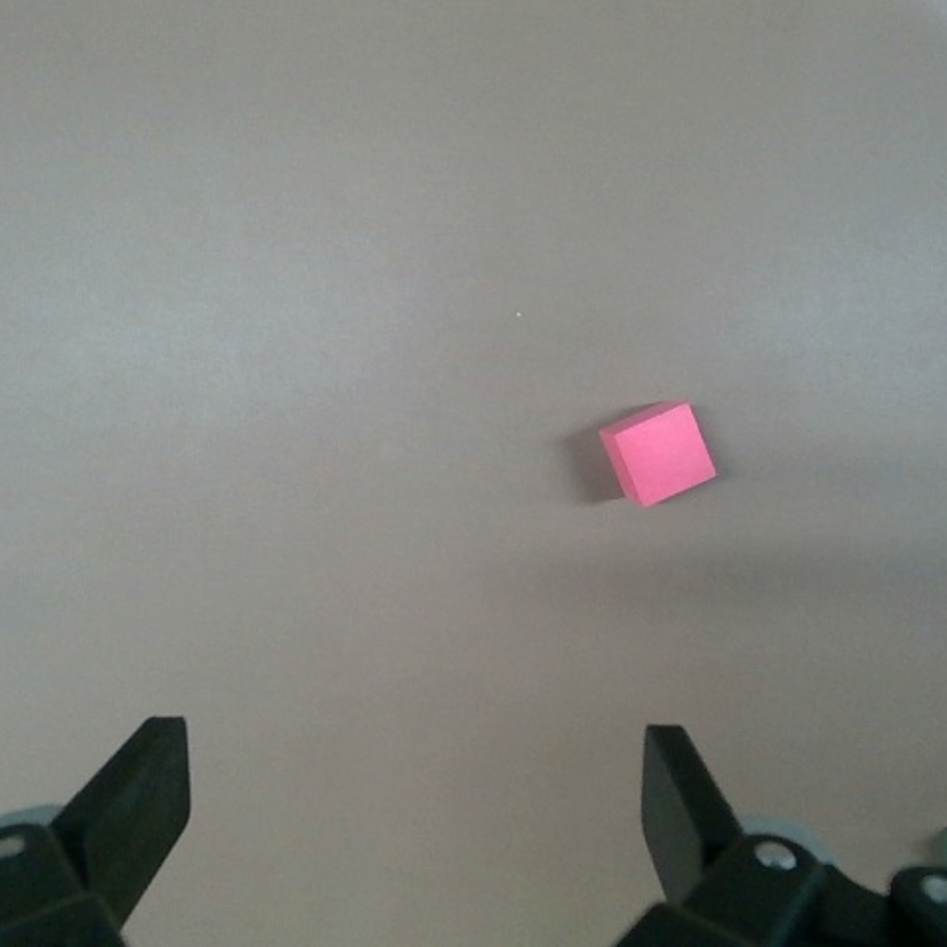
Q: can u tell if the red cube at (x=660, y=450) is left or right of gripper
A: Right.
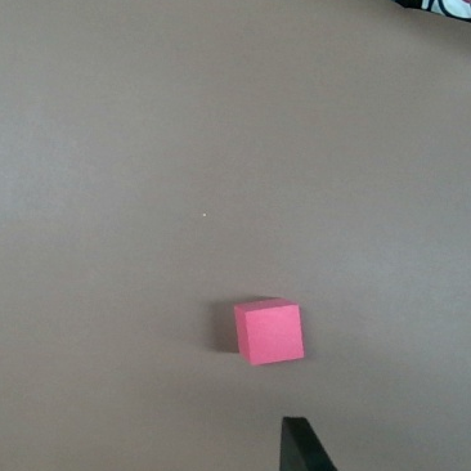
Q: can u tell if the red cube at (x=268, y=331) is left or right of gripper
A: Right.
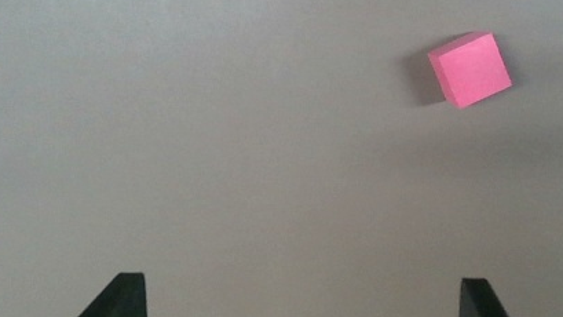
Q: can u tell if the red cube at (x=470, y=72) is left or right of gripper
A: Right.
